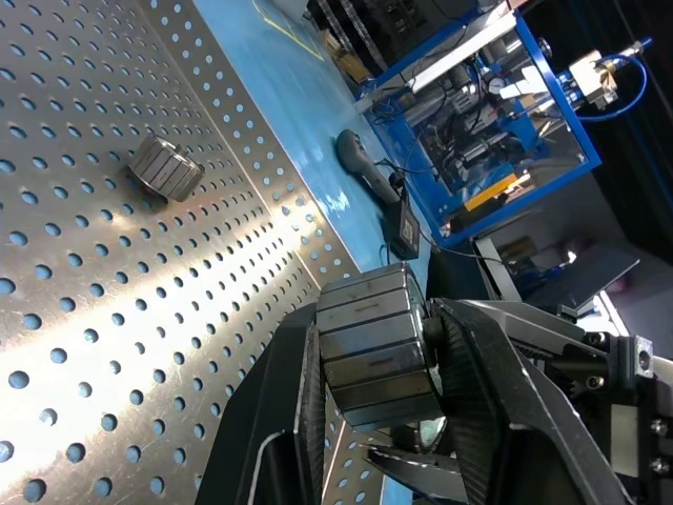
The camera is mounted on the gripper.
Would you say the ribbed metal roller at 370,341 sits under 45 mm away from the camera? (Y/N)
N
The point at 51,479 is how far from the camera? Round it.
12 cm
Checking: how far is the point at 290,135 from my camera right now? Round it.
50 cm
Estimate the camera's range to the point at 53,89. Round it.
20 cm
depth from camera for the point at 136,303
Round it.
19 cm
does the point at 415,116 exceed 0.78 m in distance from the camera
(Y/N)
Y
